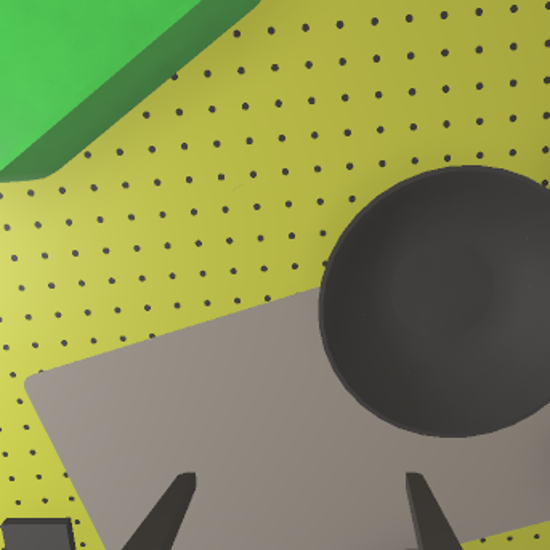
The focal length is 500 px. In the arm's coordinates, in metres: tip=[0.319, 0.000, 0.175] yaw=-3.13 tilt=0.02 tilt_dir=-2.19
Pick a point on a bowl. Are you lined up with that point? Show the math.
Bowl: pixel (461, 302)
Where the gripper would land: (318, 281)
Error right in the image ≈ 0.100 m
Error up in the image ≈ -0.014 m
Image right, in the arm's axes = (cos(yaw), sin(yaw)) = (cos(-3.13), sin(-3.13)) = (-1.000, -0.012)
Image up, in the arm's axes = (-sin(yaw), cos(yaw)) = (0.012, -1.000)
Move = error right × image right + error up × image up = 0.100 × (-1.000, -0.012) + (-0.014) × (0.012, -1.000) = (-0.100, 0.013) m
New position = tip + move = (0.319, 0.000) + (-0.100, 0.013) = (0.219, 0.013) m
Length of the move = √((-0.100)² + 0.013²) = 0.101 m
Lined up (within 0.02 m)? 0.101 ≥ 0.02, so no
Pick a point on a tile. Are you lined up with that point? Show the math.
Tile: pixel (40, 547)
Where the gripper would land: (318, 281)
Error right in the image ≈ -0.223 m
Error up in the image ≈ -0.212 m
Image right, in the arm's axes = (cos(yaw), sin(yaw)) = (cos(-3.13), sin(-3.13)) = (-1.000, -0.012)
Image up, in the arm's axes = (-sin(yaw), cos(yaw)) = (0.012, -1.000)
Move = error right × image right + error up × image up = -0.223 × (-1.000, -0.012) + (-0.212) × (0.012, -1.000) = (0.220, 0.215) m
New position = tip + move = (0.319, 0.000) + (0.220, 0.215) = (0.539, 0.215) m
Length of the move = √(0.220² + 0.215²) = 0.308 m
Lined up (within 0.02 m)? 0.308 ≥ 0.02, so no
